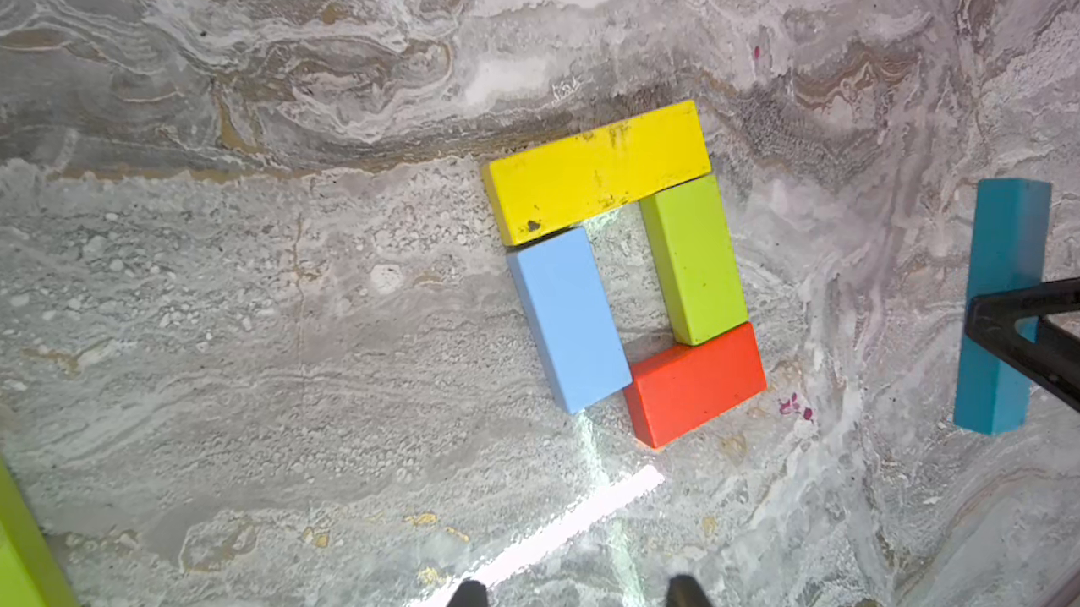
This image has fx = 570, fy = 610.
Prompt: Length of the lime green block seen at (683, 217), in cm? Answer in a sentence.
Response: The true length of the lime green block seen at (683, 217), not its pixel size, is 6.0 cm.

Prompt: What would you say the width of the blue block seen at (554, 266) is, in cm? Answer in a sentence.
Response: The real-world width of the blue block seen at (554, 266) is close to 3.0 cm.

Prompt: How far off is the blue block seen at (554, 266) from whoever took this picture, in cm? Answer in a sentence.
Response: The blue block seen at (554, 266) sits 20.8 cm from the camera.

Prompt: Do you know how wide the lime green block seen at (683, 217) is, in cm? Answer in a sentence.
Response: For the lime green block seen at (683, 217), the width is 3.3 cm.

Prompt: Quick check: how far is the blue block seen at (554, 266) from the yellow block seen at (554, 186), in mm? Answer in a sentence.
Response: Between the blue block seen at (554, 266) and the yellow block seen at (554, 186), the distance is 27 mm.

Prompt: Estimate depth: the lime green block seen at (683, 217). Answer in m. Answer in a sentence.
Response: From the viewpoint of this photo, the lime green block seen at (683, 217) is 0.228 m away.

